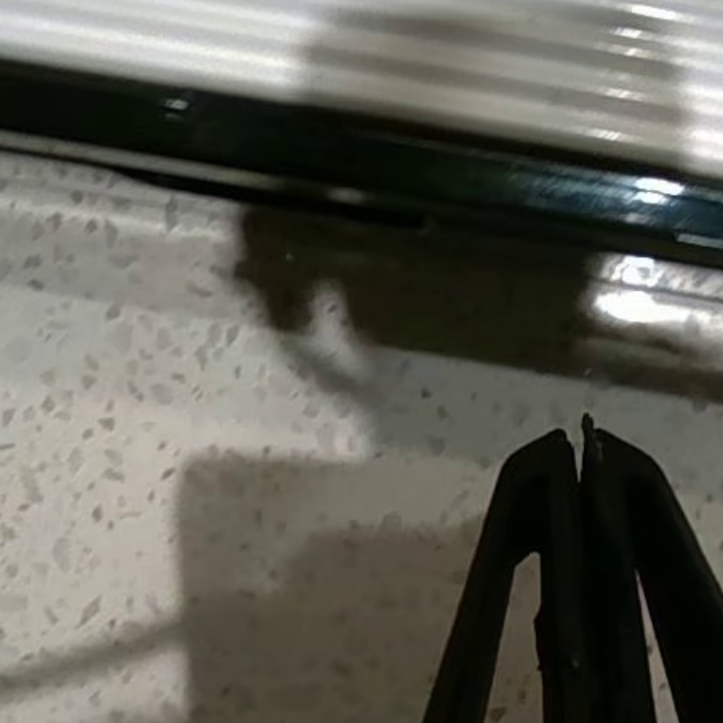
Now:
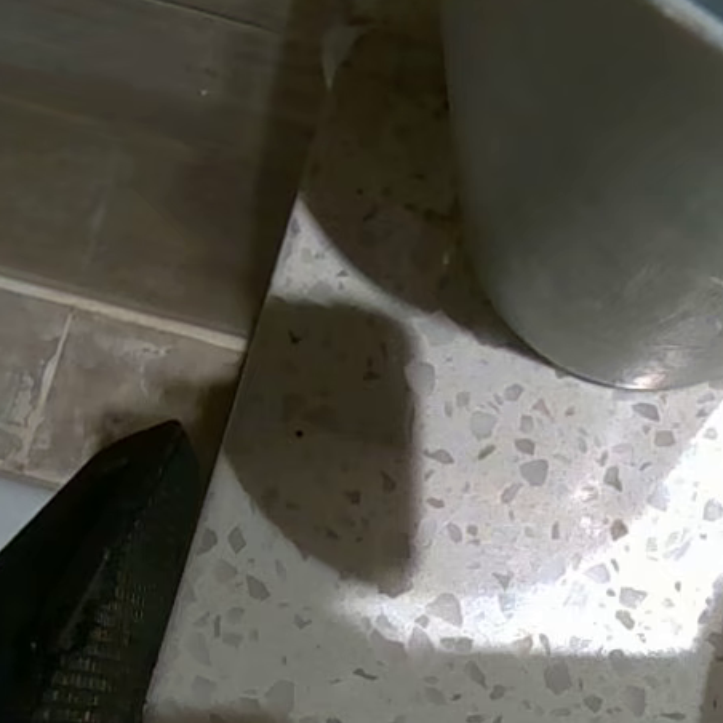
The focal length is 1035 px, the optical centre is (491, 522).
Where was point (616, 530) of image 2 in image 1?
out of view
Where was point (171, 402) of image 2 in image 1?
out of view
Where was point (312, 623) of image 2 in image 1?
out of view
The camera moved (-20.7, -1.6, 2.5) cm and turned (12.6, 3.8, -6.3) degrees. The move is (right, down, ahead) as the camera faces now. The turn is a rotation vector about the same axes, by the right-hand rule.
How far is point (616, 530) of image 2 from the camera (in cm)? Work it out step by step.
Same point in image 1: out of view, so can't triangulate
Estimated depth ≈ 16.8 cm
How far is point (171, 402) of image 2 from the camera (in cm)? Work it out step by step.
Same point in image 1: out of view, so can't triangulate
Estimated depth ≈ 43.5 cm
